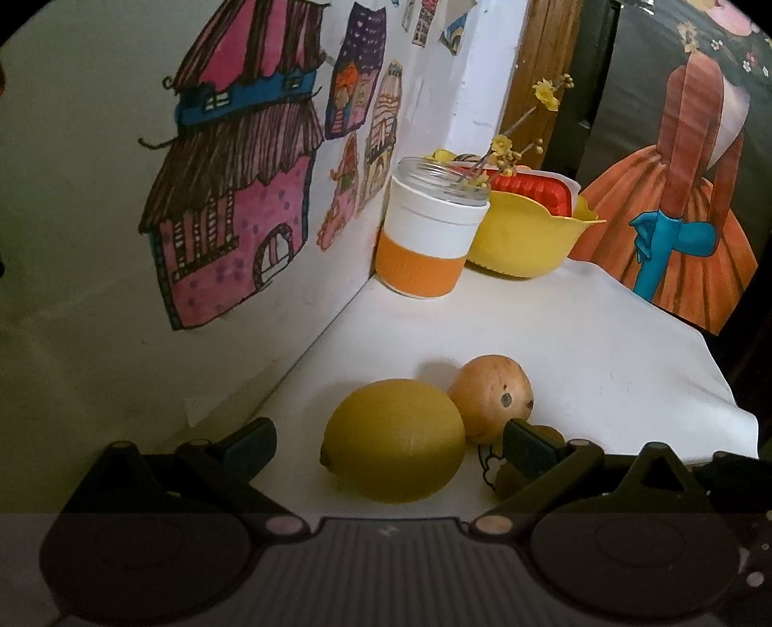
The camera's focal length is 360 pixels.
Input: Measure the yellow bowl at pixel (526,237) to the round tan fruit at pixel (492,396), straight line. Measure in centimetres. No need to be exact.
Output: 21
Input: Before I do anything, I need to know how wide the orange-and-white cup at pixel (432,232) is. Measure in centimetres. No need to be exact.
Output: 8
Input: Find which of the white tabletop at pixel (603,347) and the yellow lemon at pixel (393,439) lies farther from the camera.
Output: white tabletop
